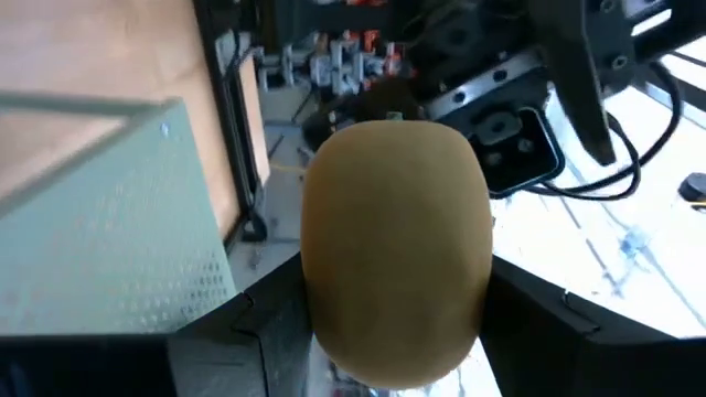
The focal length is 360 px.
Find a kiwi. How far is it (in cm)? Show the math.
Position in the image: (396, 248)
Edge pixels: (301, 254), (491, 254)
Size in pixels = 491 - 301 = 190 px
Physical size ~ 4.5 cm
Distance = focal length * physical size / size in pixels = 360 * 4.5 / 190 = 8.5 cm
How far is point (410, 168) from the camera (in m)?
0.079
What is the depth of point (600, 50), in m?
0.144
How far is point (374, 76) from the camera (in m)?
2.151
